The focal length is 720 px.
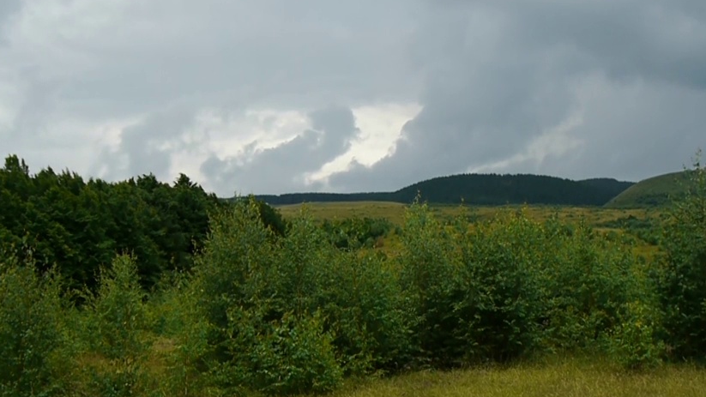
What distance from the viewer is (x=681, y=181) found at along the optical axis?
20716 millimetres

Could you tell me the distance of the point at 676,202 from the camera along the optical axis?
20.0 m

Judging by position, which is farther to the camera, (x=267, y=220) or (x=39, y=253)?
(x=267, y=220)

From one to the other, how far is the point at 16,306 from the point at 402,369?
11219mm

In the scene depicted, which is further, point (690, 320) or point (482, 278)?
point (482, 278)

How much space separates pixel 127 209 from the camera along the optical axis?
216 ft

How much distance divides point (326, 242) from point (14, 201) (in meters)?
41.6

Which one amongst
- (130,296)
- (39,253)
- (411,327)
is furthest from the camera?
(39,253)

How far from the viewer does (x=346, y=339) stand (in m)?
20.7

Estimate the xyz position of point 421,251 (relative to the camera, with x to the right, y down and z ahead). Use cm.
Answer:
(218, 170, 2293)

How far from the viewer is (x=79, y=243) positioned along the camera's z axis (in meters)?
59.2

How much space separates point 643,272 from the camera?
22392 mm

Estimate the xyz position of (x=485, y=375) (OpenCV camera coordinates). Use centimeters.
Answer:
(350, 469, 1888)

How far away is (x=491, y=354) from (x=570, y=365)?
3212 millimetres

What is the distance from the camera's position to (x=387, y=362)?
70.7ft

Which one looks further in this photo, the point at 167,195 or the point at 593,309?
the point at 167,195

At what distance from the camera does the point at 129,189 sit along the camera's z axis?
76.4 meters

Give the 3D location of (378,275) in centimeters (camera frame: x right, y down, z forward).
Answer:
(78, 238, 2207)

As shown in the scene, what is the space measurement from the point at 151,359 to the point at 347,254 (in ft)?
22.3

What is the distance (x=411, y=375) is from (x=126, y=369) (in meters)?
7.99

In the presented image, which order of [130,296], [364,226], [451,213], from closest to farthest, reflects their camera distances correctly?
[130,296] → [451,213] → [364,226]

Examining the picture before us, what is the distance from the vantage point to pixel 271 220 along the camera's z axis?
3038 inches

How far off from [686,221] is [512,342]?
6.06m
